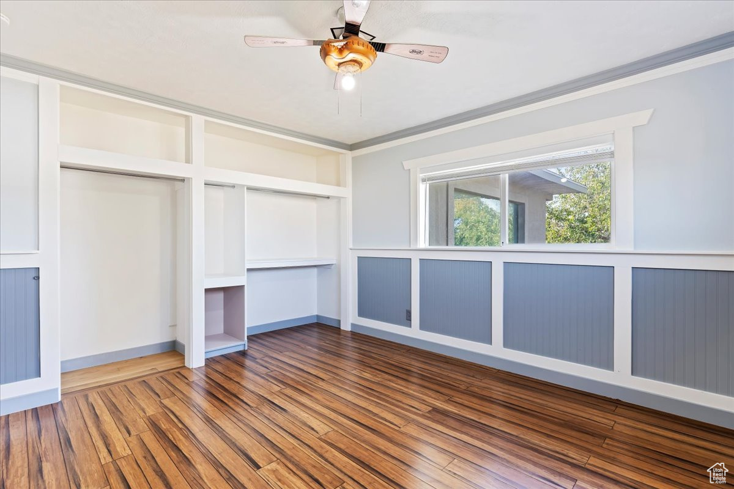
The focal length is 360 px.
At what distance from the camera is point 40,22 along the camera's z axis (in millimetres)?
2197

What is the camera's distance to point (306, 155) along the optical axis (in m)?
5.25

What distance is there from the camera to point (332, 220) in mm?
5172

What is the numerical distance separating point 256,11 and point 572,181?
9.19 ft

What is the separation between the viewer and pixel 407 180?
433 centimetres

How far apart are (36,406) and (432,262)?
366 cm

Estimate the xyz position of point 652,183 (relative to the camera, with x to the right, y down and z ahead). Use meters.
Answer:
(2.14, -0.46, 2.67)

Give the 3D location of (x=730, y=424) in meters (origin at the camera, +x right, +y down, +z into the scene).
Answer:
(2.41, 1.19, 2.36)

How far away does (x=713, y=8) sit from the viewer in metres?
2.07

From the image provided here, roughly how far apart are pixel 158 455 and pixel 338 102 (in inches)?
121

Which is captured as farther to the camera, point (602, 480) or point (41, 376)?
point (41, 376)

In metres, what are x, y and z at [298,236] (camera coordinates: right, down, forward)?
(-1.00, -0.12, 5.17)

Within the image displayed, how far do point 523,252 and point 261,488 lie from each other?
9.06ft

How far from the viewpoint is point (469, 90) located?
125 inches

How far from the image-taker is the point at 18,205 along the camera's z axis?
8.64 feet

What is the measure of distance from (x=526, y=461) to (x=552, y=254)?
175cm

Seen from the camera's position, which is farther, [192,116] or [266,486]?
[192,116]

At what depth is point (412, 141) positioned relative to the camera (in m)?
4.27

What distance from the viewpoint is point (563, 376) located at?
309 centimetres

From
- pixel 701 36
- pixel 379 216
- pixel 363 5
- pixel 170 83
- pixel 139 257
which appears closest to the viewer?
pixel 363 5

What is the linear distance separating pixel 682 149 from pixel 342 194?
3.48m

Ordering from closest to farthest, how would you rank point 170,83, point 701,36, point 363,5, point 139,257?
point 363,5 < point 701,36 < point 170,83 < point 139,257

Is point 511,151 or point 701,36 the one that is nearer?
point 701,36
